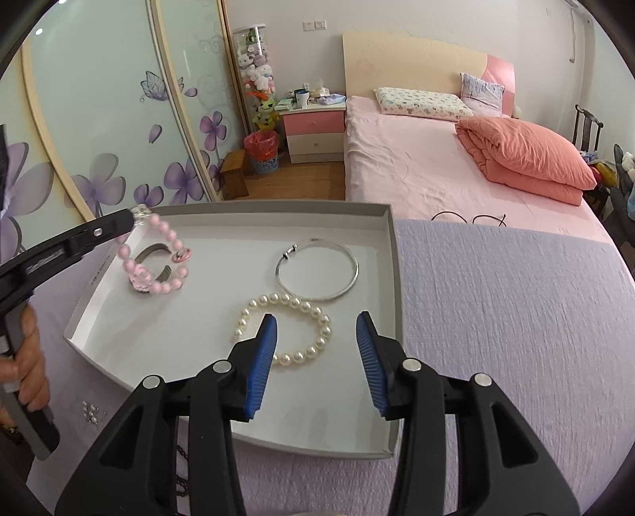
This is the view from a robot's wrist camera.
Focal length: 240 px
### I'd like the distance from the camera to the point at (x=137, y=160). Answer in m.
Around 0.830 m.

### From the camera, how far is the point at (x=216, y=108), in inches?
54.7 in from the camera.

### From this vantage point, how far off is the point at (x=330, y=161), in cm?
Approximately 178.9 cm.

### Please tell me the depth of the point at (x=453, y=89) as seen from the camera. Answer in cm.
136.4 cm.

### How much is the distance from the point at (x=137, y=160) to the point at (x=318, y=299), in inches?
roughly 44.9 in

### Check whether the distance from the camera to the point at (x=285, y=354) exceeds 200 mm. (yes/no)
no

